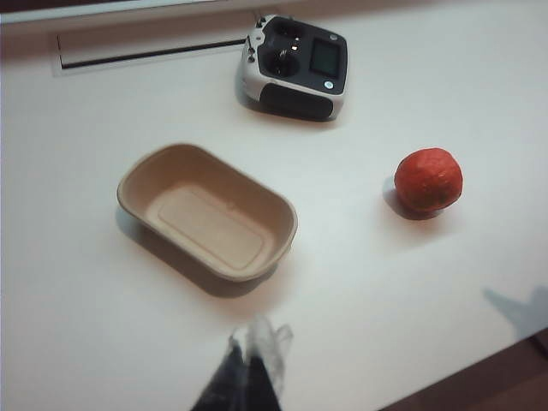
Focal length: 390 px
The lunchbox located at column 210, row 225 is located 35.3 centimeters from the end effector's fingertips.
Straight-line range from the fingertips to the orange located at column 427, row 180: 38.2 centimeters.
